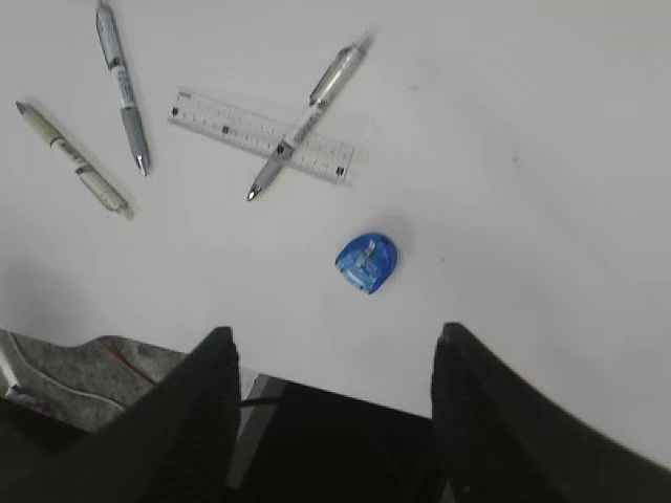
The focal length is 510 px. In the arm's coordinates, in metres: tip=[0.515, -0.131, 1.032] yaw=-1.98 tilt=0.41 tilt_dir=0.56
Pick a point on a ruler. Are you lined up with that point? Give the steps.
Ruler: at (263, 134)
Where the gripper would land: (449, 203)
Offset right in the image ≈ -0.139 m
Offset up in the image ≈ 0.046 m
Image right, in the arm's axes = (cos(yaw), sin(yaw)) = (cos(-1.98), sin(-1.98)) = (-0.398, -0.917)
Image up, in the arm's axes = (-sin(yaw), cos(yaw)) = (0.917, -0.398)
Move = offset right × image right + offset up × image up = -0.139 × (-0.398, -0.917) + 0.046 × (0.917, -0.398) = (0.098, 0.109) m
Goal = tip + move = (0.515, -0.131) + (0.098, 0.109) = (0.613, -0.022) m
Distance to move = √(0.098² + 0.109²) = 0.147 m
Lined up (within 0.02 m)? 0.147 ≥ 0.02, so no
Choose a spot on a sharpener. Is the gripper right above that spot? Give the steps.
Sharpener: at (366, 263)
Where the gripper would land: (449, 203)
Offset right in the image ≈ -0.052 m
Offset up in the image ≈ -0.041 m
Image right, in the arm's axes = (cos(yaw), sin(yaw)) = (cos(-1.98), sin(-1.98)) = (-0.398, -0.917)
Image up, in the arm's axes = (-sin(yaw), cos(yaw)) = (0.917, -0.398)
Move = offset right × image right + offset up × image up = -0.052 × (-0.398, -0.917) + (-0.041) × (0.917, -0.398) = (-0.017, 0.064) m
Goal = tip + move = (0.515, -0.131) + (-0.017, 0.064) = (0.498, -0.067) m
Distance to move = √((-0.017)² + 0.064²) = 0.066 m
Lined up (within 0.02 m)? 0.066 ≥ 0.02, so no
